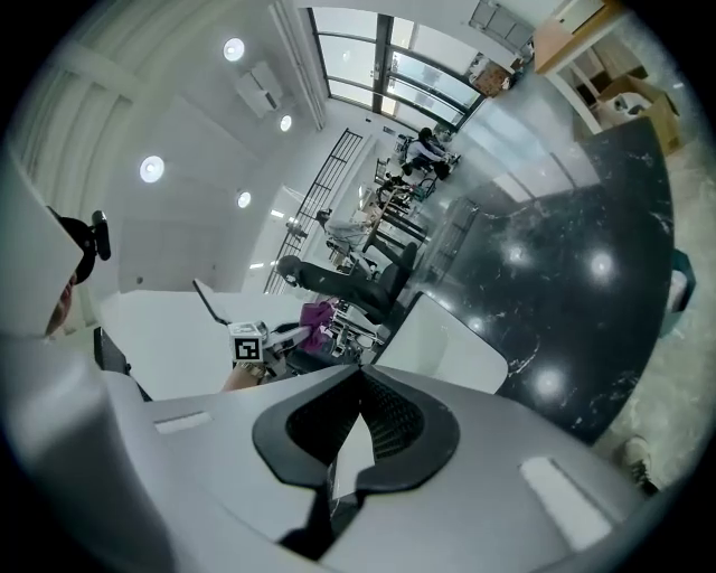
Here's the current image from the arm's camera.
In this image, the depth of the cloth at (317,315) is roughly 443 millimetres.
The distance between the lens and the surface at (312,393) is 69 millimetres.
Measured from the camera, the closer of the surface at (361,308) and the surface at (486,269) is the surface at (486,269).
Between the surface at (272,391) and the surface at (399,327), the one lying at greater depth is the surface at (399,327).
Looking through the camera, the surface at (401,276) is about 1009 millimetres away.
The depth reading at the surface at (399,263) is 998 millimetres.
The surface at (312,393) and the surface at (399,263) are 980 millimetres apart.
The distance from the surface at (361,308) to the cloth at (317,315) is 676 millimetres.
